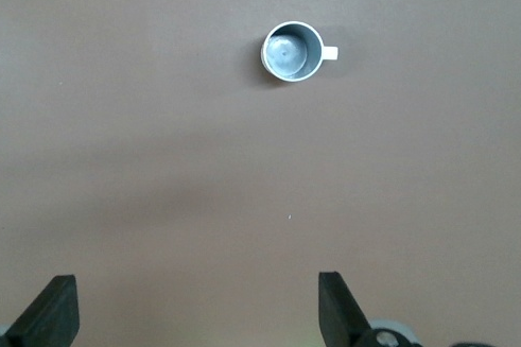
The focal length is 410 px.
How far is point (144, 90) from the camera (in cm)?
67.3
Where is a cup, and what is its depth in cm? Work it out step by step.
Location: (293, 49)
Opposite edges: (270, 32), (315, 70)
Apparent span = sqrt((315 - 270)^2 + (70 - 32)^2) = 59 px
True span: about 9.7 cm
Distance = focal length * true span / apparent span = 410 * 9.7 / 59 = 67.4 cm
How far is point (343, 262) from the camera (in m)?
0.719
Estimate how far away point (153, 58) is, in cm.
66.4
